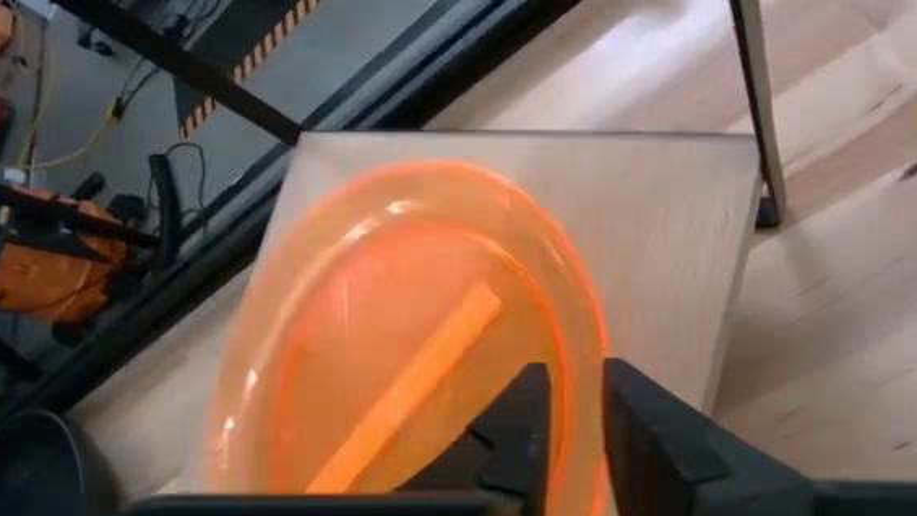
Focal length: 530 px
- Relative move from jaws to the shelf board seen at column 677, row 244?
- Right 29 mm, up 19 mm, forward 39 mm
